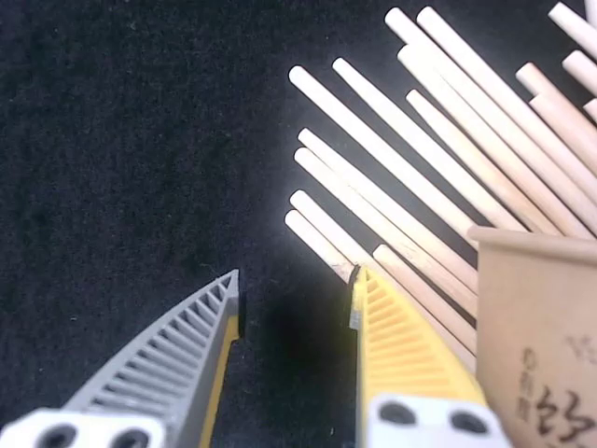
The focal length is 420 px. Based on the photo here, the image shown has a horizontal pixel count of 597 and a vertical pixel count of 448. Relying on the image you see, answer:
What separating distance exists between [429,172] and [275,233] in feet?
0.182

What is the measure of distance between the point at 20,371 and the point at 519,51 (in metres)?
0.209

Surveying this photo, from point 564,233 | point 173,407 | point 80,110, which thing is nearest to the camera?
point 173,407

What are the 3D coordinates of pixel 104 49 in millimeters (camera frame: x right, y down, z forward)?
(-74, -68, 172)

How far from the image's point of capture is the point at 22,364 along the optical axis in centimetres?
15.7

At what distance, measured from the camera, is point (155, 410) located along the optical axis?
0.079 meters

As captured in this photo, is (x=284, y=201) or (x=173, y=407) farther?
(x=284, y=201)

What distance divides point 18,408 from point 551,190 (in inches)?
7.81

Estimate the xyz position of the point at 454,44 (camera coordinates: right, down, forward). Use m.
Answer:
(0.057, -0.059, 0.145)

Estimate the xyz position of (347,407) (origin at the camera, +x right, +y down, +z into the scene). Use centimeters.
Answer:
(1.9, 6.0, 13.5)

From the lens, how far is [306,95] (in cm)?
15.4

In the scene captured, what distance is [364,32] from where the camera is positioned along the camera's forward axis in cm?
15.3

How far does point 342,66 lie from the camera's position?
0.499 feet

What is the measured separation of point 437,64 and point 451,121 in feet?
0.068

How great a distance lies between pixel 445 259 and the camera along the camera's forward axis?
0.134 m

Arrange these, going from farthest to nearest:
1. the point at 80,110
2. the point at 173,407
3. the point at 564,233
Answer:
the point at 80,110, the point at 564,233, the point at 173,407

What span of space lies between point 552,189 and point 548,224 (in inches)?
0.44

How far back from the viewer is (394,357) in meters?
0.092

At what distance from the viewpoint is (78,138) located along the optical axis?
0.549ft

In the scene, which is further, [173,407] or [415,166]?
[415,166]

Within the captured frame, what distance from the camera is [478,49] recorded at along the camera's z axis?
145 mm

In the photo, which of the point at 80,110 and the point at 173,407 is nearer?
the point at 173,407

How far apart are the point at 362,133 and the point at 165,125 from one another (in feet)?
0.243
